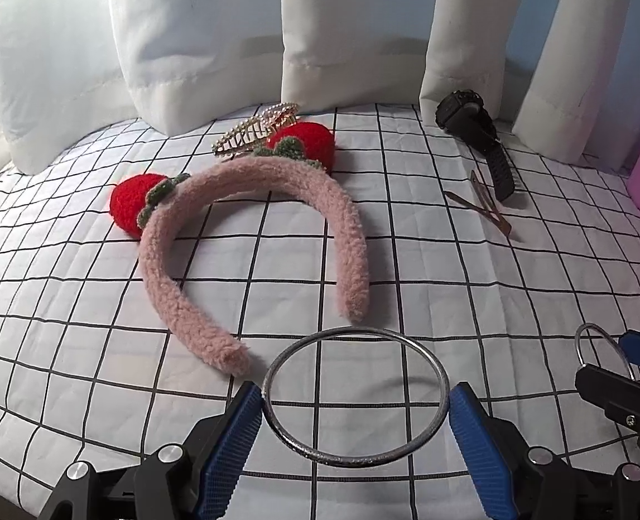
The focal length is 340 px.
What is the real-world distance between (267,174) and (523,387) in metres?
0.22

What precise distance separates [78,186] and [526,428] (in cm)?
45.4

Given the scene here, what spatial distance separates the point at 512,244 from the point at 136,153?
0.38m

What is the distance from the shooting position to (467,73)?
0.954ft

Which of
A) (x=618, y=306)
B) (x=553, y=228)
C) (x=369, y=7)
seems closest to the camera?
(x=618, y=306)

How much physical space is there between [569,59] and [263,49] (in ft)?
1.09

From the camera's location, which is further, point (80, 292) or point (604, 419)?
point (80, 292)

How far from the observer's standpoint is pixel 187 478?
65mm

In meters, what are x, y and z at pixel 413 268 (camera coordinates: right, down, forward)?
(0.060, 0.005, 0.216)

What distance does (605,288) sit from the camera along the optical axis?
204 mm

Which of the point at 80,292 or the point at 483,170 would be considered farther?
the point at 483,170

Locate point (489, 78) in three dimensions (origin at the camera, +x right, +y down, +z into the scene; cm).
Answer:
(17.6, -20.6, 30.4)

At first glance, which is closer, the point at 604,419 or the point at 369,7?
the point at 604,419

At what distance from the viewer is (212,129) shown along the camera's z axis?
35.3 centimetres

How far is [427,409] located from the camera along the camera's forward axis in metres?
0.16

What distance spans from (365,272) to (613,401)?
0.14 m

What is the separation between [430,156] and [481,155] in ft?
0.20

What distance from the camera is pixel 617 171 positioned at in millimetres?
318

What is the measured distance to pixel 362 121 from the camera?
1.145 ft

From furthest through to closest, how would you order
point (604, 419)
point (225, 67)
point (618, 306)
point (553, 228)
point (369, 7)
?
point (225, 67)
point (369, 7)
point (553, 228)
point (618, 306)
point (604, 419)

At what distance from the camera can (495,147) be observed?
29.6 centimetres

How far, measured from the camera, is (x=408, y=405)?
160mm

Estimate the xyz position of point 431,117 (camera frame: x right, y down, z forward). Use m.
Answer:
(0.117, -0.160, 0.340)
